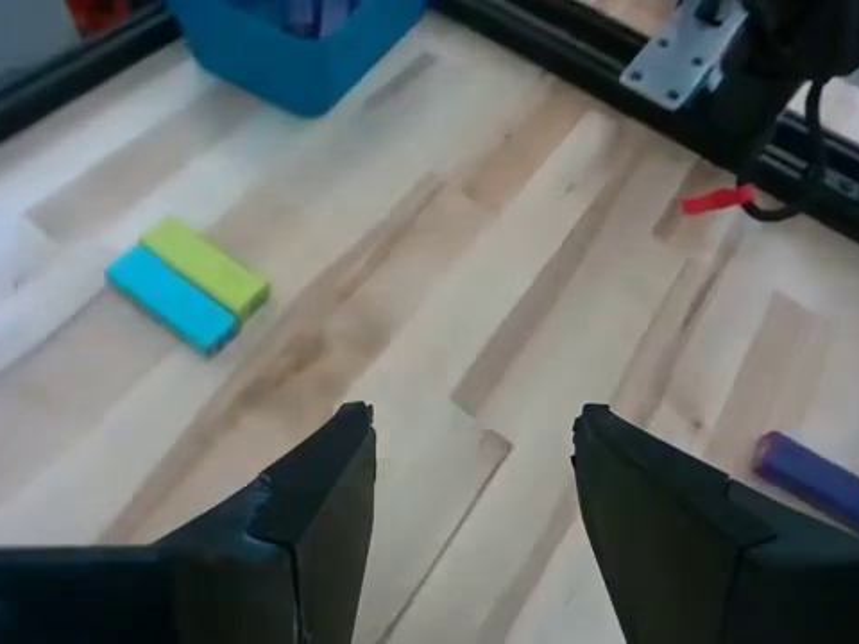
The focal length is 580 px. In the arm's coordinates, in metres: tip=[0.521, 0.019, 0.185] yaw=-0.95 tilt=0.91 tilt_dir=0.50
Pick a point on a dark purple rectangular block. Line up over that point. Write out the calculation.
Dark purple rectangular block: pixel (790, 466)
Spot straight below the gripper: (384, 579)
Error right in the picture ≈ 0.211 m
Error up in the picture ≈ 0.056 m
Picture right, in the arm's axes = (cos(yaw), sin(yaw)) = (cos(-0.95), sin(-0.95)) = (0.582, -0.813)
Picture up, in the arm's axes = (-sin(yaw), cos(yaw)) = (0.813, 0.582)
Move = error right · picture right + error up · picture up = 0.211 · (0.582, -0.813) + 0.056 · (0.813, 0.582) = (0.168, -0.139) m
New position = tip + move = (0.521, 0.019) + (0.168, -0.139) = (0.689, -0.120) m
Distance to move = √(0.168² + (-0.139)²) = 0.218 m
Already lined up (within 0.02 m)? 0.218 ≥ 0.02, so no
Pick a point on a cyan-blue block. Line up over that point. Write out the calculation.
Cyan-blue block: pixel (142, 276)
Spot straight below the gripper: (384, 579)
Error right in the picture ≈ -0.137 m
Error up in the picture ≈ 0.146 m
Picture right, in the arm's axes = (cos(yaw), sin(yaw)) = (cos(-0.95), sin(-0.95)) = (0.582, -0.813)
Picture up, in the arm's axes = (-sin(yaw), cos(yaw)) = (0.813, 0.582)
Move = error right · picture right + error up · picture up = -0.137 · (0.582, -0.813) + 0.146 · (0.813, 0.582) = (0.039, 0.196) m
New position = tip + move = (0.521, 0.019) + (0.039, 0.196) = (0.560, 0.215) m
Distance to move = √(0.039² + 0.196²) = 0.200 m
Already lined up (within 0.02 m)? 0.200 ≥ 0.02, so no
